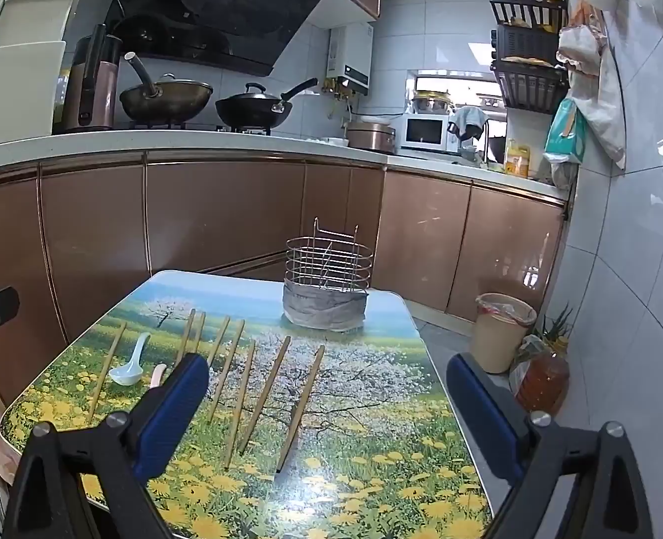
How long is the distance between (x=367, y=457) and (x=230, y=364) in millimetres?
230

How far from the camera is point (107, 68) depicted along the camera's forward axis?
17.30 inches

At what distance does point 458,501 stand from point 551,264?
120.4cm

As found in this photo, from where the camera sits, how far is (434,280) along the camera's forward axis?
1431 millimetres

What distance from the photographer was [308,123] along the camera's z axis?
1.696 metres

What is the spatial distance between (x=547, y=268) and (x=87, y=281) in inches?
62.20

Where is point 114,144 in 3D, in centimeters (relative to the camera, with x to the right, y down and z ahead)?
(-46.0, -26.5, 48.5)

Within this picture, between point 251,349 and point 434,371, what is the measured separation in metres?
0.282

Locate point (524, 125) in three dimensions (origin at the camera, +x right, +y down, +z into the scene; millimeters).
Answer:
(1137, -839, 1384)

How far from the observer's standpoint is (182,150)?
2.084ft

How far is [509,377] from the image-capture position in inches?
41.77

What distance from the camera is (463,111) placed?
4.582 ft

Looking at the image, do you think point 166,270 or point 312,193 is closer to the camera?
point 166,270

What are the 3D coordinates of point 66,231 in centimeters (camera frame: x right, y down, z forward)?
(-55.3, -7.8, 45.4)

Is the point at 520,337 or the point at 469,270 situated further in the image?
the point at 469,270

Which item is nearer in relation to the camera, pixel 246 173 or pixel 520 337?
pixel 246 173

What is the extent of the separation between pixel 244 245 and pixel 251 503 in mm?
759

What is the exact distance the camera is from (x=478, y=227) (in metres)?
1.240

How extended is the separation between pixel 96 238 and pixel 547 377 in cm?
126.1

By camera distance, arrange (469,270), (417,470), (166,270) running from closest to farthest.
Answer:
(417,470), (166,270), (469,270)

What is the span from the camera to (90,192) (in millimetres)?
480

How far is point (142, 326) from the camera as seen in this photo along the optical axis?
45.1 cm

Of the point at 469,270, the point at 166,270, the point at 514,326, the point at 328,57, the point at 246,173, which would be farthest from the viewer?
the point at 328,57
